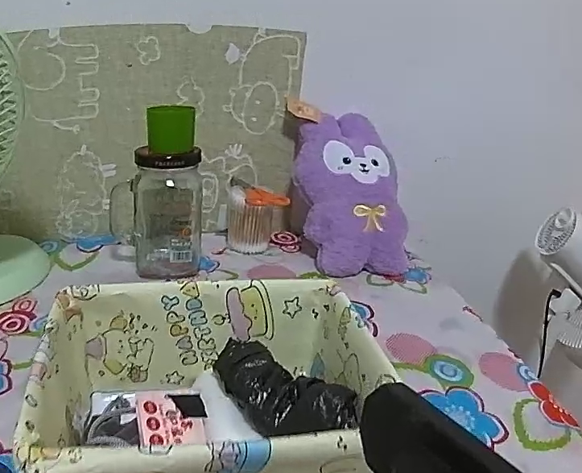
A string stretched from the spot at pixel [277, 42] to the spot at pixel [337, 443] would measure 0.540 m.
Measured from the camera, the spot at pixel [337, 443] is 0.207 m away.
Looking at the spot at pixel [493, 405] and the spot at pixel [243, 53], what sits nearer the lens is the spot at pixel [493, 405].
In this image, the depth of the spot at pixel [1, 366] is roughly 0.361 m.
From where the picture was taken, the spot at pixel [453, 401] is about 0.391 m away.
